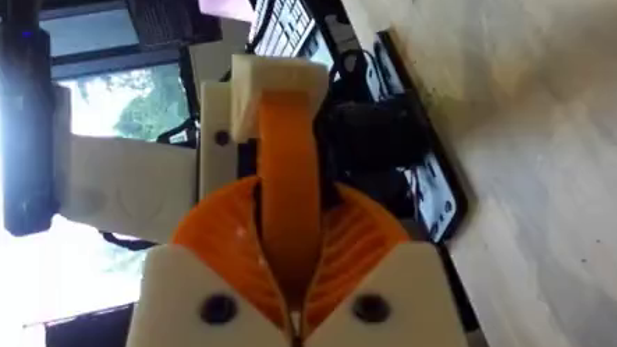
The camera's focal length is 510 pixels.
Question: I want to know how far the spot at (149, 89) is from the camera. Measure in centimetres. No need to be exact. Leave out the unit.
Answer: 364

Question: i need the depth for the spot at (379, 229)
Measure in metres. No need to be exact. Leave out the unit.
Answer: 0.17

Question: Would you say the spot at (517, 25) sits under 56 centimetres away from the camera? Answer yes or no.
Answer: yes

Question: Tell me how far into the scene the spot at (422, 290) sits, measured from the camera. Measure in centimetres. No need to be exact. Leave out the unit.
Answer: 14

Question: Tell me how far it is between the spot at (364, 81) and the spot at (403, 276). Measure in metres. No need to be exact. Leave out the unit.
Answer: 0.49

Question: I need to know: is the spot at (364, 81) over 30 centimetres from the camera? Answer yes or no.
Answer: yes

